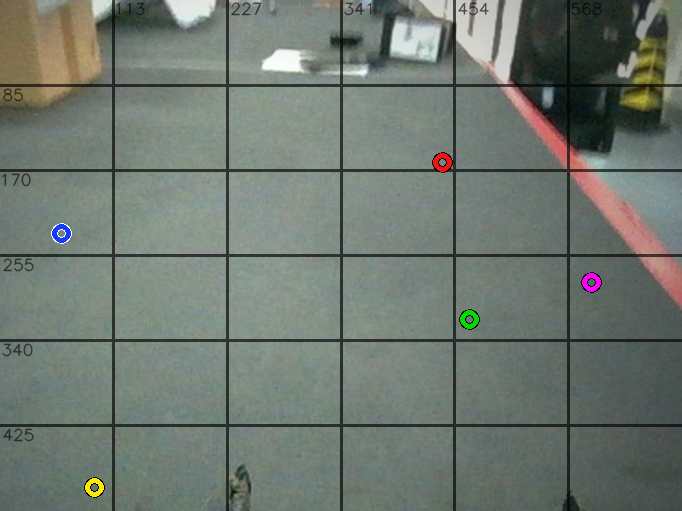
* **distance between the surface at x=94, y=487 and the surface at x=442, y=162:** 0.706 metres
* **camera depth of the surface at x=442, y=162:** 1.005 metres
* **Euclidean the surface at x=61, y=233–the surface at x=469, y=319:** 0.419 metres
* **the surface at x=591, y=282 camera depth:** 0.692 metres
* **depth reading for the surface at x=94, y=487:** 0.408 metres
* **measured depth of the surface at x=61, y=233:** 0.744 metres
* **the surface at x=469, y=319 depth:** 0.617 metres
